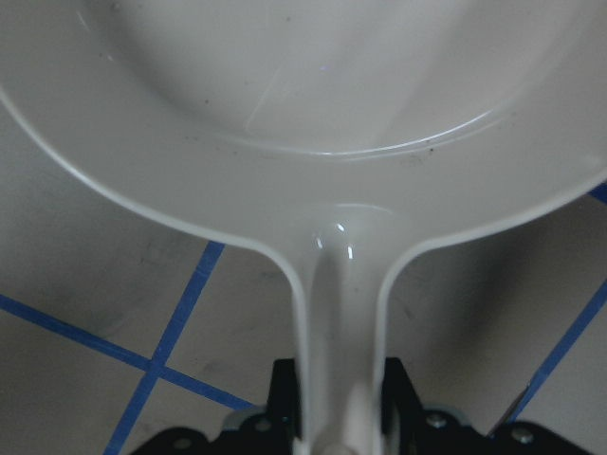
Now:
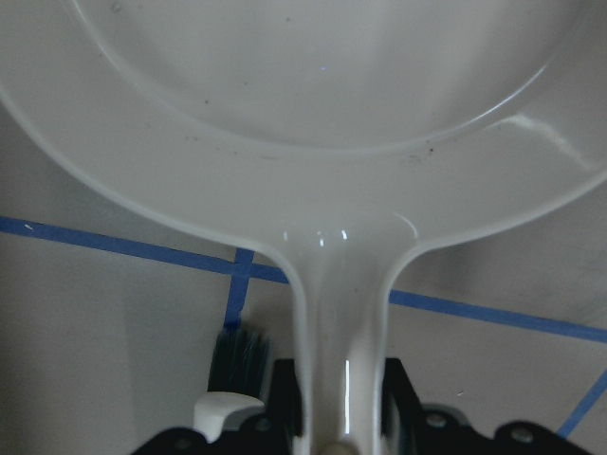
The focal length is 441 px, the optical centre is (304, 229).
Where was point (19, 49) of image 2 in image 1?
out of view
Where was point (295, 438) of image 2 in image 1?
moved
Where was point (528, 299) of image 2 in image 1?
[47, 297]
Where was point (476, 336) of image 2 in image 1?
[3, 328]
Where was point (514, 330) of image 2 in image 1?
[38, 328]
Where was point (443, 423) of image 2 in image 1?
on the gripper
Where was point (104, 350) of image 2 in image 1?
out of view
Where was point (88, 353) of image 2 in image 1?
out of view
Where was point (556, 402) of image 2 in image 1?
[90, 421]
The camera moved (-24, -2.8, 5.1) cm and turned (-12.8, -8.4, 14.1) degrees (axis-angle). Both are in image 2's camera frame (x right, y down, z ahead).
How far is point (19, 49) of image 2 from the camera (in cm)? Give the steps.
Match in image 1: out of view, so can't triangulate
Depth by eye ≈ 13.7 cm
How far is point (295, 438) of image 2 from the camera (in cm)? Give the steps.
Match in image 1: it moved, so can't triangulate
Depth by eye ≈ 13.7 cm
